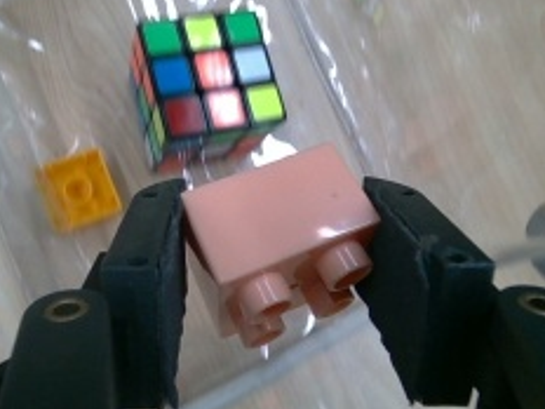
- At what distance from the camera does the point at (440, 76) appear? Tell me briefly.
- Along the camera's viewing axis, the point at (440, 76) is 32.6cm out.
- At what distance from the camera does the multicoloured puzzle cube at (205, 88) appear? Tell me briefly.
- Along the camera's viewing axis, the multicoloured puzzle cube at (205, 88) is 21.5cm out.
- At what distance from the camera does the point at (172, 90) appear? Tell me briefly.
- Along the camera's viewing axis, the point at (172, 90) is 21.0cm out.
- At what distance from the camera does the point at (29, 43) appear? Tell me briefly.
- Along the camera's viewing axis, the point at (29, 43) is 25.0cm out.
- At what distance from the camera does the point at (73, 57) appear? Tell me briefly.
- Along the camera's viewing axis, the point at (73, 57) is 25.6cm out.
